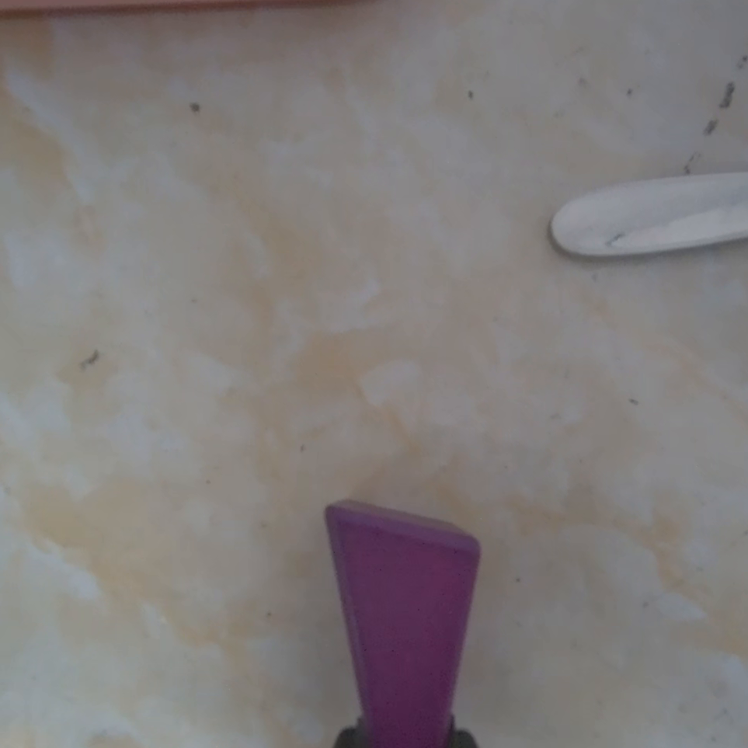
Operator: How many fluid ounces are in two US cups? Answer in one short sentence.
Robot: Two US cups hold 16 US fluid ounces.
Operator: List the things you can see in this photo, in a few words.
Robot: Purple wedge-shaped piece, pale rounded handle, pinkish edge, marbled surface
Operator: Across and up/down, how far is the purple wedge at (x=405, y=641) from where the TCP is pointing in cm? Positive means right and up.
Robot: 0, 2
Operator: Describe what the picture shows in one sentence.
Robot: A purple tapered piece reaches in from the bottom over a cream and tan marbled surface, with a pale rounded handle-like object at the right and a pinkish edge at the top left.
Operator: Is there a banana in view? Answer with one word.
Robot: No
